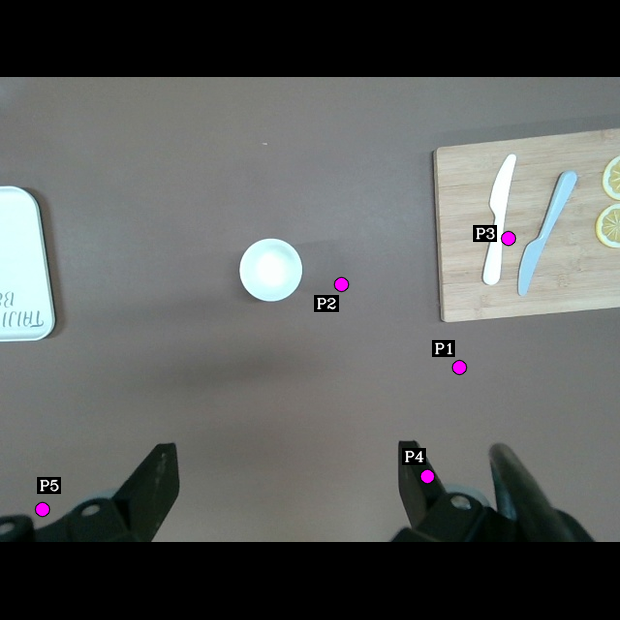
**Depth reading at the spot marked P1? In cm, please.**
55.3

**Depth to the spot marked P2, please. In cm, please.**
53.8

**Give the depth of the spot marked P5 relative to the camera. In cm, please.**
60.3

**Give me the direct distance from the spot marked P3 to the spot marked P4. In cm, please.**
48.2

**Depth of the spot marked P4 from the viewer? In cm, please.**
11.8

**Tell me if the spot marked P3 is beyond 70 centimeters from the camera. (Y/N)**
N

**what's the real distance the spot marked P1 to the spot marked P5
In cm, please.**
70.0

